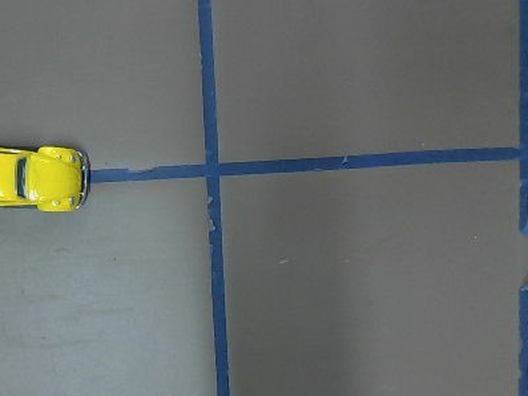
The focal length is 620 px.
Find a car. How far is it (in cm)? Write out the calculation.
Position in the image: (11, 176)
Opposite edges: (8, 206), (11, 149)
Span in the image = sqrt((11 - 8)^2 + (206 - 149)^2) = 57 px
True span ≈ 4.1 cm
Depth = focal length * true span / span in the image = 620 * 4.1 / 57 = 44.6 cm
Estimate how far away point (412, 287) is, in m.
0.486
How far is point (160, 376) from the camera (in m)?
0.492
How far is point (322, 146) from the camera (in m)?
0.474
